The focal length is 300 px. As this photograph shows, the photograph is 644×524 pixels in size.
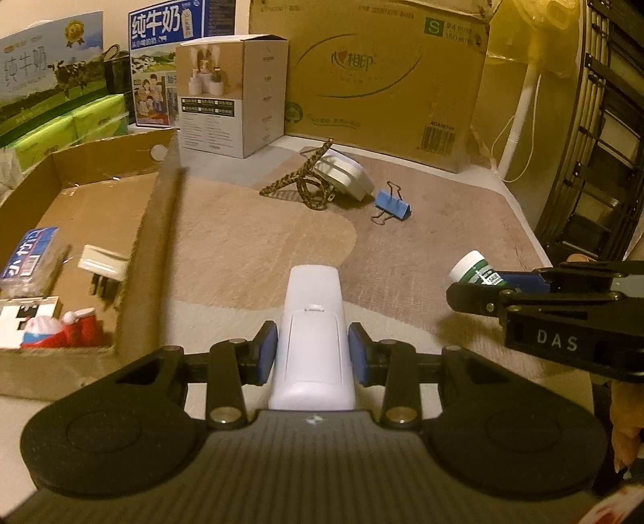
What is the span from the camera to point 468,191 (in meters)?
0.41

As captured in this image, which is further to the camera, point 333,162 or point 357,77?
point 357,77

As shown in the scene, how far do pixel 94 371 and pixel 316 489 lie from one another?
0.455 ft

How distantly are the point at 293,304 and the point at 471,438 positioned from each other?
0.11 m

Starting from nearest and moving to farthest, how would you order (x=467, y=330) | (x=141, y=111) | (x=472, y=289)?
(x=472, y=289)
(x=467, y=330)
(x=141, y=111)

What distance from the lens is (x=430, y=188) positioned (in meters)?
0.40

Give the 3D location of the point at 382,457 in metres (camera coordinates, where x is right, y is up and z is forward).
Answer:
(0.013, -0.039, 0.048)

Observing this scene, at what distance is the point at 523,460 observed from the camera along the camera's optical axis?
1.48 inches

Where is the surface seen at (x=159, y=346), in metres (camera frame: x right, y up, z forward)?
(-0.107, -0.064, 0.183)

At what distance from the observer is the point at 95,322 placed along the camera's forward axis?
0.517 ft

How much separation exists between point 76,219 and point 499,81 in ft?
3.47

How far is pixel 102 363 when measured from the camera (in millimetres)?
114

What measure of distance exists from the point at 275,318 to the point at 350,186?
16.7 centimetres

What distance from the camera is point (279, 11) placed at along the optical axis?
368mm

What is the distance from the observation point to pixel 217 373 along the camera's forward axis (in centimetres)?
7.7

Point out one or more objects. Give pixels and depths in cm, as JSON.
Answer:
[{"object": "open cardboard box", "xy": [160, 226], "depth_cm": 24.0}, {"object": "white remote", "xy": [313, 342], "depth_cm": 12.6}]

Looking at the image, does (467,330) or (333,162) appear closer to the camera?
(467,330)

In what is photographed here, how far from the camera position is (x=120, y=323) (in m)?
0.12
